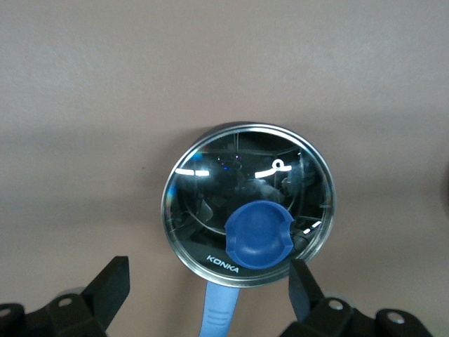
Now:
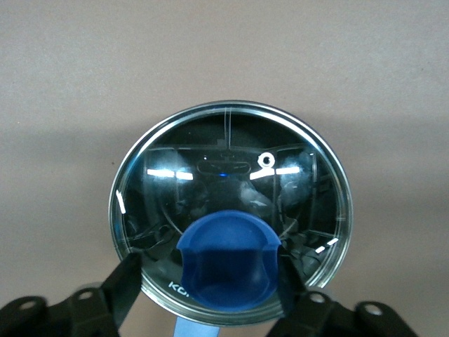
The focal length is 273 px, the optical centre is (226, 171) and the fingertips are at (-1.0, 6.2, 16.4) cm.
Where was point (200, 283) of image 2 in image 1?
[238, 251]
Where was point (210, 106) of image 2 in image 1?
[233, 128]
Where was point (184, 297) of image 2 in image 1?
[216, 266]
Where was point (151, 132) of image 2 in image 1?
[192, 149]
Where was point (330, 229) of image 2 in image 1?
[315, 213]
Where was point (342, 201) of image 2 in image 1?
[328, 191]
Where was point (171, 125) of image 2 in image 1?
[205, 143]
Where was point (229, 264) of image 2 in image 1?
[258, 236]
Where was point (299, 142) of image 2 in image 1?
[292, 147]
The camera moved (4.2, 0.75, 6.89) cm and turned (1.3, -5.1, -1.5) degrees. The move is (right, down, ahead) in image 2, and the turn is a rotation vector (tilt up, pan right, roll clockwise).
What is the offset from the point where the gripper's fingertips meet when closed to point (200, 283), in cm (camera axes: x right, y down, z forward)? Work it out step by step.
Match in image 1: (238, 251)
Lens distortion: small
Without the rotation = (238, 251) rotated by (-1.3, 5.1, 1.5) degrees = (260, 259)
Disparity in x = 260 − 200 = 60 px
Pixels from centre = 260 − 226 = 34 px
Depth = (focal length × move right − pixels from centre × move ahead) ÷ disparity = (273 × 4.2 − 34 × 6.89) ÷ 60 = (1146.6 − 234.26) ÷ 60 = 912.34 ÷ 60 = 15.2 cm
Right of the camera = (x − centre x) × depth ÷ focal length = (200 − 226) × 15.2 ÷ 273 = -1.4 cm
Down from the camera = (y − centre y) × depth ÷ focal length = (283 − 171) × 15.2 ÷ 273 = 6.2 cm
Offset = (right, down, depth) − fingertips = (-1.4, 6.2, 15.2) − (-1.0, 6.2, 16.4) = (-0.4, 0.0, -1.2) cm
Between the fingers? yes
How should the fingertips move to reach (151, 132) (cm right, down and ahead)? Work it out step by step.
Match in image 1: (192, 149)
Lens distortion: small
Without the rotation = (192, 149) rotated by (-1.3, 5.1, 1.5) degrees = (217, 155)
Disparity in x = 217 − 151 = 66 px
Pixels from centre = 217 − 226 = -9 px
Depth = (focal length × move right − pixels from centre × move ahead) ÷ disparity = (273 × 4.2 − (-9) × 6.89) ÷ 66 = (1146.6 − (-62.01)) ÷ 66 = 1208.61 ÷ 66 = 18.3 cm
Right of the camera = (x − centre x) × depth ÷ focal length = (151 − 226) × 18.3 ÷ 273 = -5.0 cm
Down from the camera = (y − centre y) × depth ÷ focal length = (132 − 171) × 18.3 ÷ 273 = -2.6 cm
Offset = (right, down, depth) − fingertips = (-5.0, -2.6, 18.3) − (-1.0, 6.2, 16.4) = (-4.0, -8.8, 1.9) cm
Between the fingers? no
